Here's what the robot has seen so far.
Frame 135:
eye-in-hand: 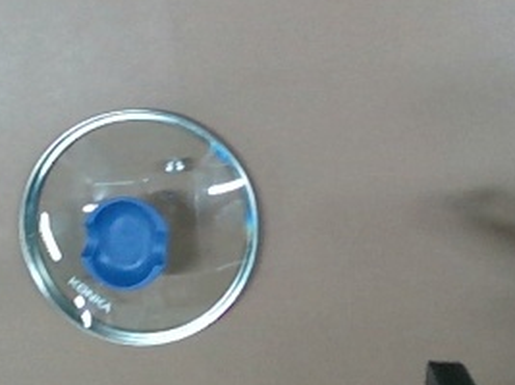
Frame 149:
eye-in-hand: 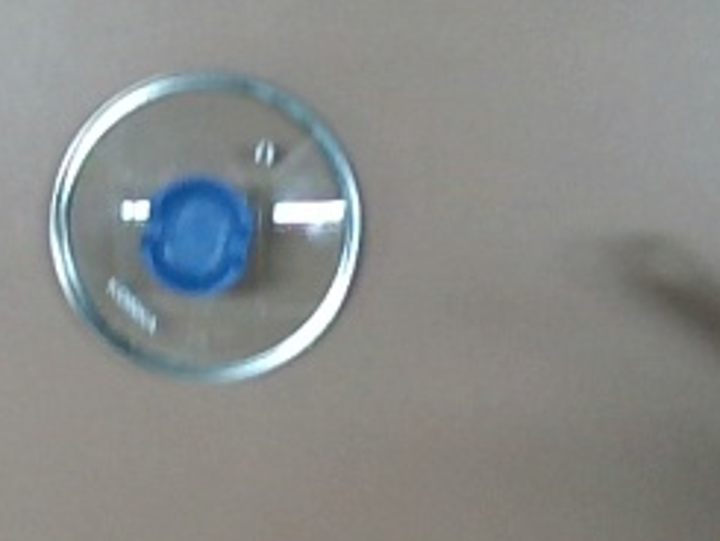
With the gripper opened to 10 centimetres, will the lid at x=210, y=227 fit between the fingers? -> nope
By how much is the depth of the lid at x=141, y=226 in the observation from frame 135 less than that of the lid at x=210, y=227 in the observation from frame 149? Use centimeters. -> 9.5 centimetres
